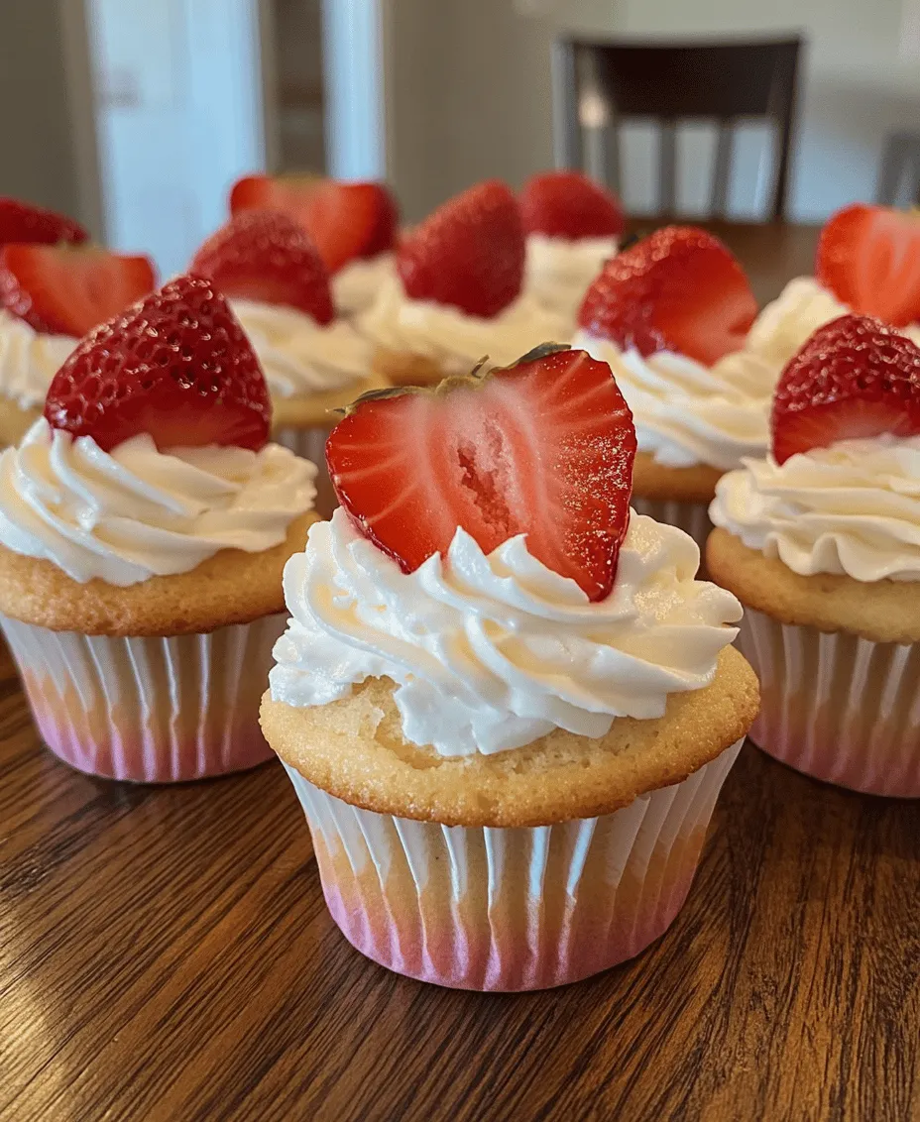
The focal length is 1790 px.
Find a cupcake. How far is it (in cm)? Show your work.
Pixel: (504, 685)
Edge pixels: (491, 375), (517, 985)
Apparent size = sqrt((517 - 491)**2 + (985 - 375)**2) = 611 px
Actual size ~ 8.7 cm
Distance = focal length * actual size / apparent size = 1790 * 8.7 / 611 = 25.5 cm
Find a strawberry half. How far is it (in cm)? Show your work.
Pixel: (495, 465)
Edge pixels: (329, 465), (632, 465)
Apparent size = 632 - 329 = 303 px
Actual size ~ 4.3 cm
Distance = focal length * actual size / apparent size = 1790 * 4.3 / 303 = 25.4 cm
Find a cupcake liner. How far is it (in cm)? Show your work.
Pixel: (510, 886)
Edge pixels: (328, 900), (695, 869)
Apparent size = sqrt((695 - 328)**2 + (900 - 869)**2) = 368 px
Actual size ~ 5.4 cm
Distance = focal length * actual size / apparent size = 1790 * 5.4 / 368 = 26.3 cm
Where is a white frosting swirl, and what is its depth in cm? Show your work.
Pixel: (499, 636)
Edge pixels: (283, 636), (734, 636)
Apparent size = 734 - 283 = 451 px
Actual size ~ 6.3 cm
Distance = focal length * actual size / apparent size = 1790 * 6.3 / 451 = 25.0 cm
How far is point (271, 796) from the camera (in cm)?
30.7
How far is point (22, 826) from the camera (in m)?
0.30
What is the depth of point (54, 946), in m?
0.27
